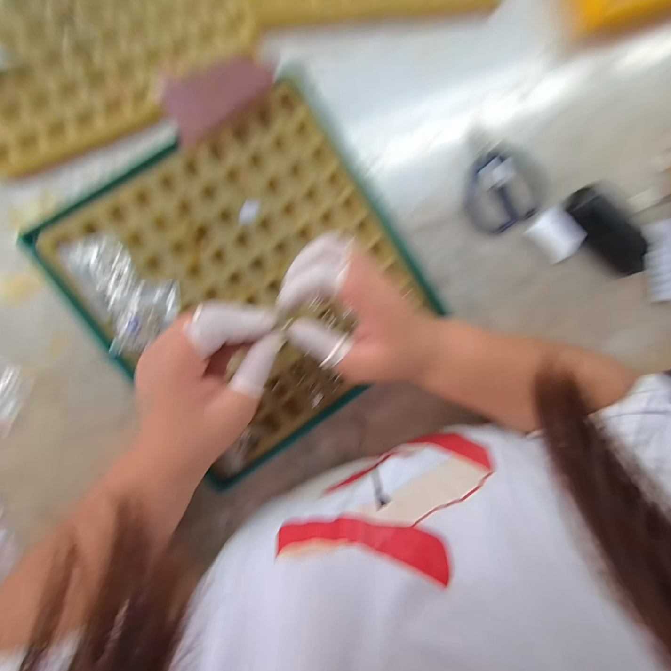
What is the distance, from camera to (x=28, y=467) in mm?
260

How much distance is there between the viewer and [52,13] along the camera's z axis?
9.28 inches

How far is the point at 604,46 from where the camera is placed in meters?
0.30

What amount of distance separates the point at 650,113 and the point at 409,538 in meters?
0.51

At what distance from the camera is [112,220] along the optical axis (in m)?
0.24

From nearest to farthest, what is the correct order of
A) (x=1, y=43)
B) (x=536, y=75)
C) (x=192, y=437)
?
(x=192, y=437), (x=1, y=43), (x=536, y=75)

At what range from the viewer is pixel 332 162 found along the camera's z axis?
0.26 m

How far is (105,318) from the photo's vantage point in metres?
0.24

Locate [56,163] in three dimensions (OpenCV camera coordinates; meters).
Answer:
(-0.245, -0.151, 0.249)

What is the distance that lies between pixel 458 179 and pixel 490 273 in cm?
10.5

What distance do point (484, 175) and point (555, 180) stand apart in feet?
0.26

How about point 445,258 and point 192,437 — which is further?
point 445,258

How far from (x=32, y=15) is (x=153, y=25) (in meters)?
0.09

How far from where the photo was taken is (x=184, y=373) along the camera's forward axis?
0.15m

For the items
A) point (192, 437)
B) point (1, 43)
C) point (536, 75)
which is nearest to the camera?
point (192, 437)

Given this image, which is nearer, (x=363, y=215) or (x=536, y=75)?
(x=363, y=215)

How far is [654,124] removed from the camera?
12.70 inches

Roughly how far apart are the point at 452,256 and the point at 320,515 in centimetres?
27.3

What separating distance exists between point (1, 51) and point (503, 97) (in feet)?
1.50

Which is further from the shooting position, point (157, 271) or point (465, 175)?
point (465, 175)

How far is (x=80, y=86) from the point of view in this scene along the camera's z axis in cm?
24.3

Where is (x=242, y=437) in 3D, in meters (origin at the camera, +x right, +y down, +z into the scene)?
(-0.084, 0.093, 0.257)

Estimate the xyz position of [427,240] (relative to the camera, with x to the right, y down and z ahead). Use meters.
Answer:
(0.094, -0.098, 0.292)
